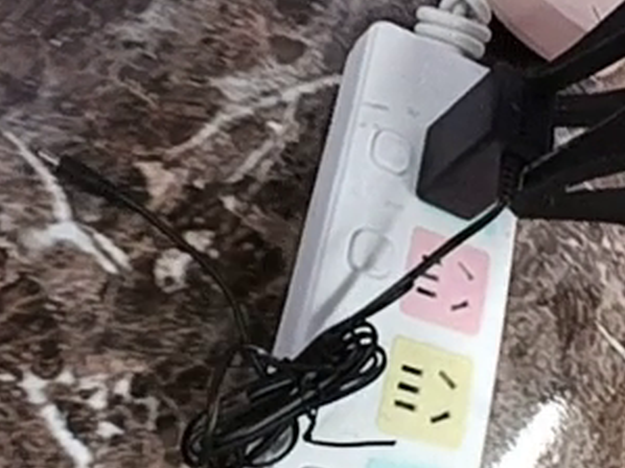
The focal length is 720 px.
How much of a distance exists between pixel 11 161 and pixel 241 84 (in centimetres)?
10.0

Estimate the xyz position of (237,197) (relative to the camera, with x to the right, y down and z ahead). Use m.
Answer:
(-0.029, -0.014, 0.277)

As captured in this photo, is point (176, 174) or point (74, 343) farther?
point (176, 174)

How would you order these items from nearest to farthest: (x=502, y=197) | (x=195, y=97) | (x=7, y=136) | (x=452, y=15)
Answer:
1. (x=502, y=197)
2. (x=7, y=136)
3. (x=195, y=97)
4. (x=452, y=15)

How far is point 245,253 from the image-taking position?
0.270 meters

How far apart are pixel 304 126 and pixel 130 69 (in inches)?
2.96

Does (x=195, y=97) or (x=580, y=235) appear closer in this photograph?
(x=195, y=97)

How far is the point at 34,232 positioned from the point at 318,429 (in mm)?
123

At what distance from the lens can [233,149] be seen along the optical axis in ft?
0.927

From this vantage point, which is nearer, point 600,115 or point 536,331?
point 600,115

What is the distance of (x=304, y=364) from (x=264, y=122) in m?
0.115

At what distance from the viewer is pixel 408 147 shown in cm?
26.7

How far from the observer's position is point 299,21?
313 mm

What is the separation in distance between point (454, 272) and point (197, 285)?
94 millimetres

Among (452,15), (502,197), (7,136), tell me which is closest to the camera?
(502,197)

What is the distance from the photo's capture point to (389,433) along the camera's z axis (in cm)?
23.1

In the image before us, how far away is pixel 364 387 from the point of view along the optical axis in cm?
22.6

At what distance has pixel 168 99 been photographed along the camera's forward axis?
11.05 inches

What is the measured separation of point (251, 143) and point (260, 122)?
11 mm

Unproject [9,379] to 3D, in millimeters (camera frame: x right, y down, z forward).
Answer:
(-104, 50, 228)

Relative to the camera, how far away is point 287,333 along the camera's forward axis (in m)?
0.237

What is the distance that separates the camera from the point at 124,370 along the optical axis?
243 millimetres

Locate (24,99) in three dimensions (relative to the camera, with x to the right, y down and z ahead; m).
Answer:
(-0.113, -0.052, 0.262)
